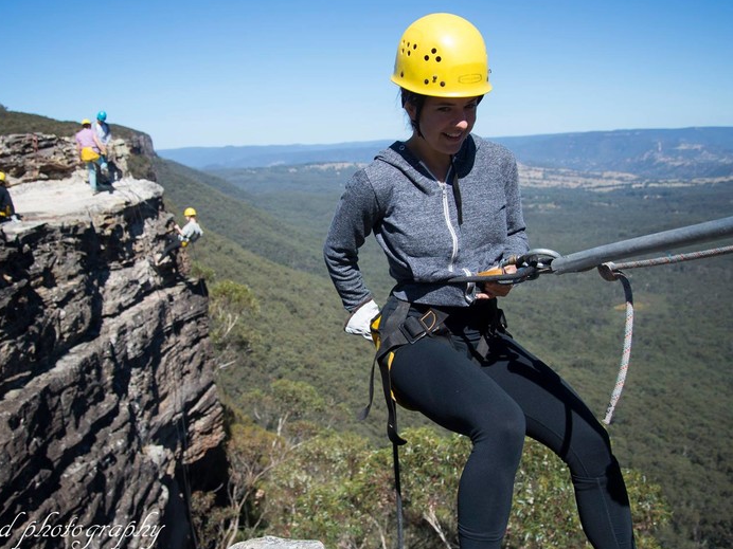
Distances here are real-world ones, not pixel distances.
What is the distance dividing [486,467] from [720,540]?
150 feet

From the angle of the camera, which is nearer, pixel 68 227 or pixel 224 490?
pixel 68 227

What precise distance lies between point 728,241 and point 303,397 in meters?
26.5

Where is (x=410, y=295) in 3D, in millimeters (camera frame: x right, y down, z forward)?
(211, 102, 2437)

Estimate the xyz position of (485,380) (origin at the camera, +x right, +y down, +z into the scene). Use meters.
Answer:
(0.50, 0.45, 2.13)

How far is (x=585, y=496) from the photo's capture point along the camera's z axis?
2.17 m

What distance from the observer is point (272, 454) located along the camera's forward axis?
1925 cm

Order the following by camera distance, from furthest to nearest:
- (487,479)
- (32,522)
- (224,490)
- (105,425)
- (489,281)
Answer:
1. (224,490)
2. (105,425)
3. (32,522)
4. (489,281)
5. (487,479)

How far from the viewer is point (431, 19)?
91.0 inches

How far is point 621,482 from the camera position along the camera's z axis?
2215 mm

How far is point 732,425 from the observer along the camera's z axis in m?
60.1

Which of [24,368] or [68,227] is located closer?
[24,368]

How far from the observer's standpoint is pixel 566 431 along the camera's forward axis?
7.17ft

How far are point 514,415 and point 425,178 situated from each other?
1.14 meters

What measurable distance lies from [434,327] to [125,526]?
951cm

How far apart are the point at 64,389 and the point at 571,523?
9.09 metres

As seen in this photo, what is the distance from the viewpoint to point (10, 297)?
7.37 meters

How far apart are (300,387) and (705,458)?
46.2 metres

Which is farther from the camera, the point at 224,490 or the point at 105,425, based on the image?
the point at 224,490

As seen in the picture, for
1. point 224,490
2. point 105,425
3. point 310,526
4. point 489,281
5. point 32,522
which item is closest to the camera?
point 489,281

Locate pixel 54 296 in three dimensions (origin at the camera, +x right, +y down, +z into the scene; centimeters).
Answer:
(-582, 41, 881)

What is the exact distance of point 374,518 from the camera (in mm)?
11938

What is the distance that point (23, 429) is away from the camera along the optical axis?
690 cm
